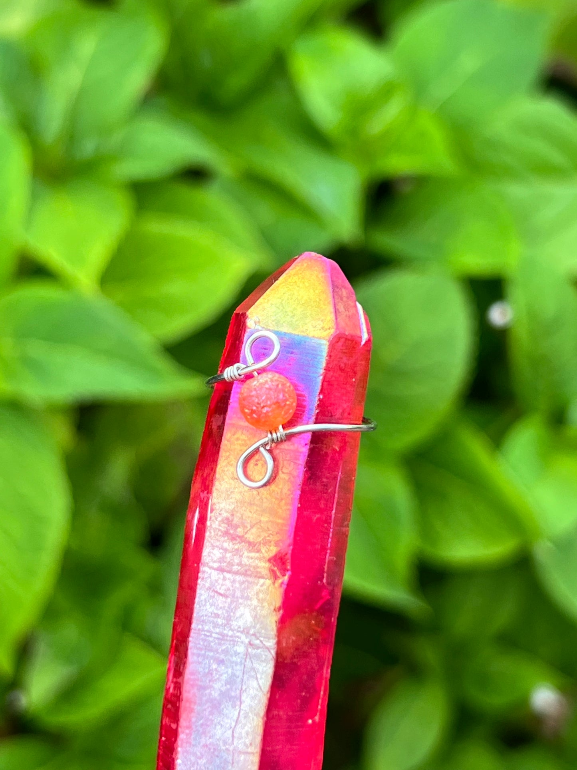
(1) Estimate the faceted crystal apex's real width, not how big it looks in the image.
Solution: Approx. 1.2 cm
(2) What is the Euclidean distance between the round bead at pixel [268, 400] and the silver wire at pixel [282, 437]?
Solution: Approx. 0.5 cm
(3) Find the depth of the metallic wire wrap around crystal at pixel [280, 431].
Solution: Approx. 11.6 cm
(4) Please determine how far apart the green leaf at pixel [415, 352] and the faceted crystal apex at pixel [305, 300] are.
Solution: Approx. 10.2 cm
